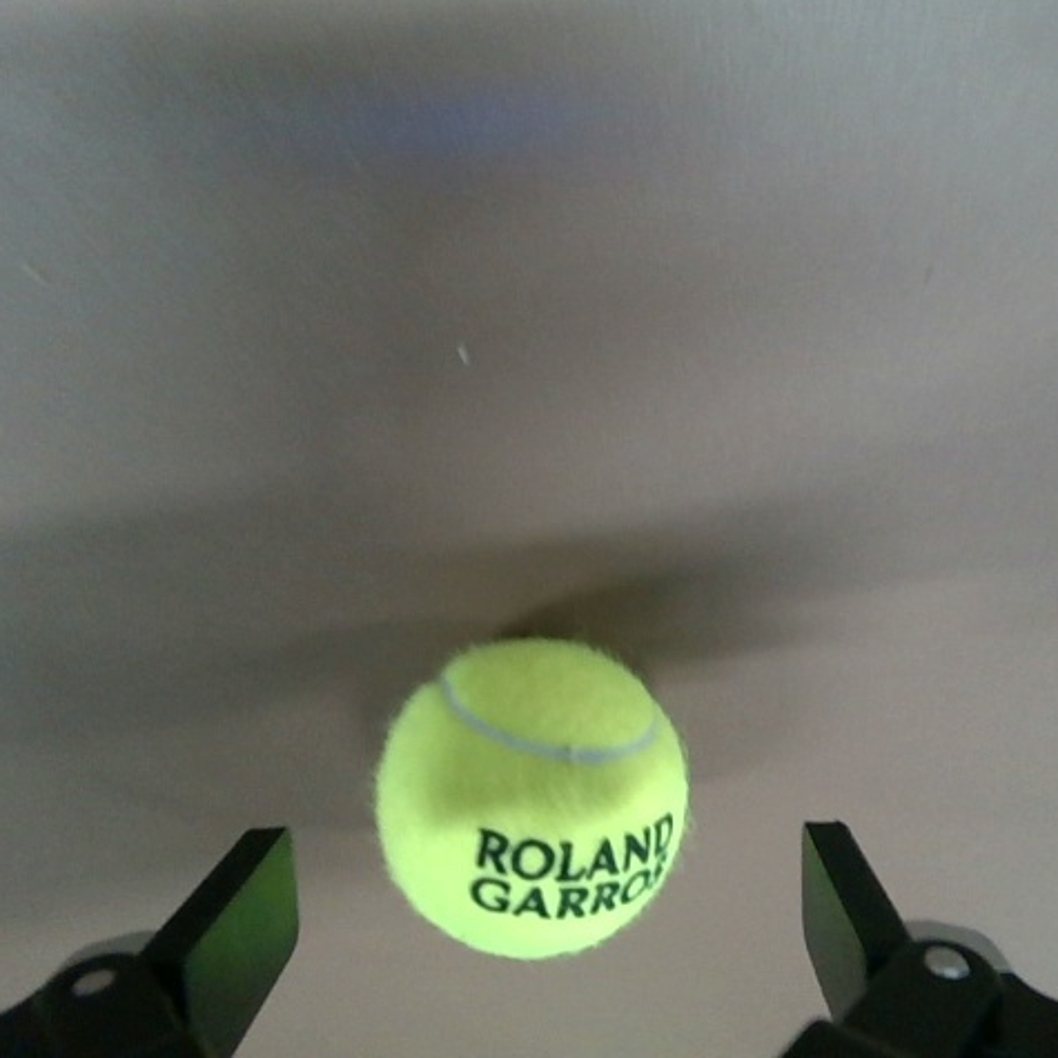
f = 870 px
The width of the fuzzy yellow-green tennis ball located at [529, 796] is 6.4 cm.
